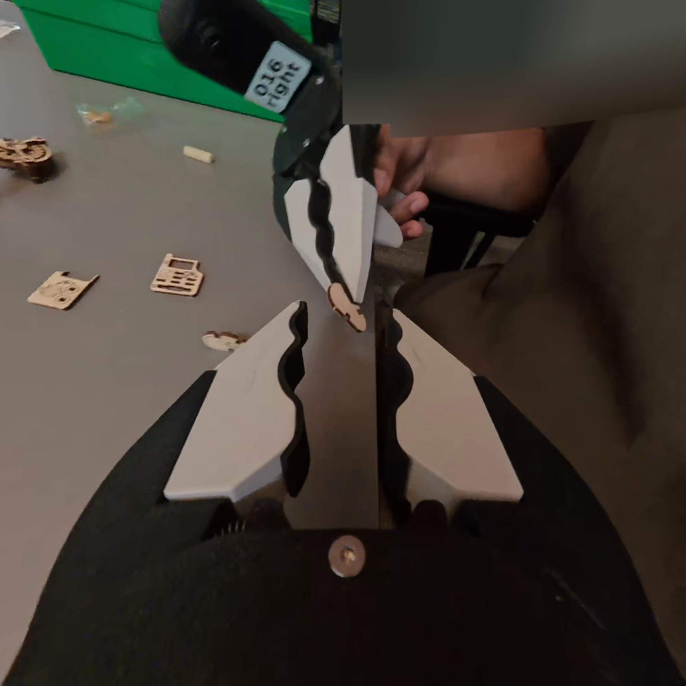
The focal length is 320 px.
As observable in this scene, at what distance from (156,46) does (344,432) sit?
450 mm

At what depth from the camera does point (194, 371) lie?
7.46 inches

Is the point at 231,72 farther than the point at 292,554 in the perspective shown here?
Yes

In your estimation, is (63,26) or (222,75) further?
(63,26)

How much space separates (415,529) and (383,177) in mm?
189

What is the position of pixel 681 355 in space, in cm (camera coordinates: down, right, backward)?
(0.5, 13.3, -12.0)

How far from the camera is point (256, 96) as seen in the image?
0.208 metres

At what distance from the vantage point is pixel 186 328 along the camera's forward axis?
0.205 m

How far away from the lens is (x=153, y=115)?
0.353m

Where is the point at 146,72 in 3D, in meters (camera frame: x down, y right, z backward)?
(-0.308, -0.222, -0.365)

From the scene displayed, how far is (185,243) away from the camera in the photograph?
0.819 feet

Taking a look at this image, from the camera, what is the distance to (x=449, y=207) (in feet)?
1.100

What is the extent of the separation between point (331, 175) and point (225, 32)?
0.089 metres

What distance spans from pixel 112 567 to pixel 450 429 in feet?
0.227

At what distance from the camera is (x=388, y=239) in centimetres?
19.7

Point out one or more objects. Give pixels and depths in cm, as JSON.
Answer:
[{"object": "green bin", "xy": [109, 35], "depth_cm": 33.8}, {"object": "grey table", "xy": [97, 370], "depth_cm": 17.9}, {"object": "small assembled model", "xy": [17, 153], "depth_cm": 24.6}]

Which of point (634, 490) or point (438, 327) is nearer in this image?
point (634, 490)

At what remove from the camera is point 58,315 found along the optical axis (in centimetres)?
19.4
